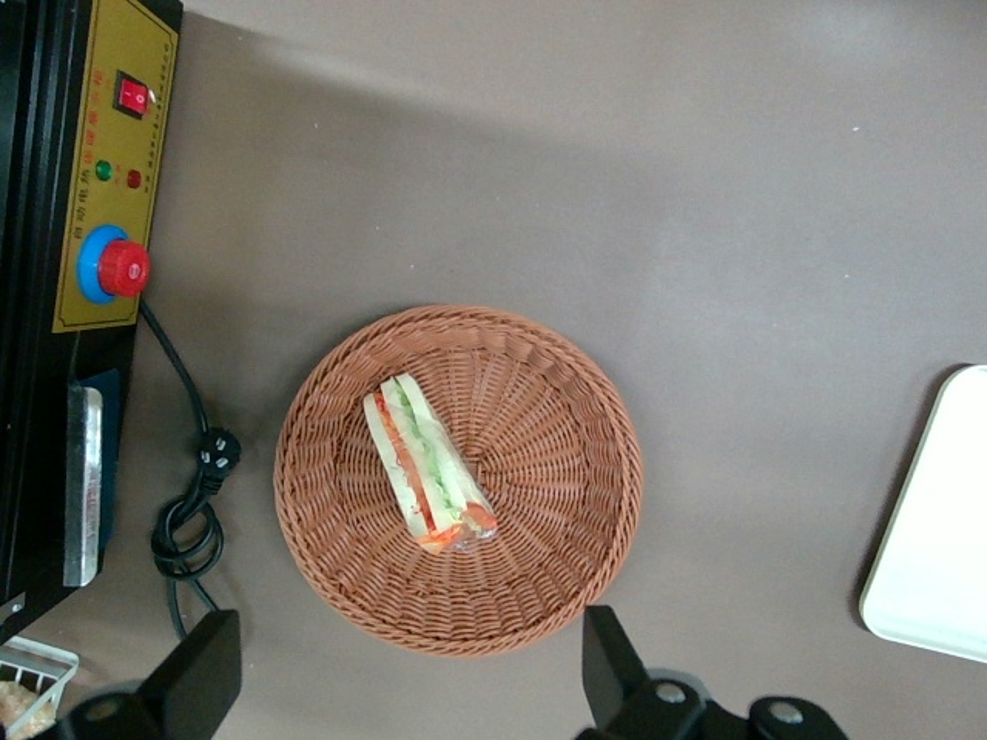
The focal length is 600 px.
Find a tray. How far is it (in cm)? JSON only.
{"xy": [933, 524], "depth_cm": 53.9}
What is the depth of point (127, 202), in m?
0.450
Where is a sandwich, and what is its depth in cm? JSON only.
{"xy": [427, 481], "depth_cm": 42.7}
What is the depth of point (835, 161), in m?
0.498
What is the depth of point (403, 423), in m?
0.467
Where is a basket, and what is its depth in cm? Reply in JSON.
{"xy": [571, 386], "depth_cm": 48.9}
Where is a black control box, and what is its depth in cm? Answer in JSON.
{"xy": [39, 232], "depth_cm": 36.8}
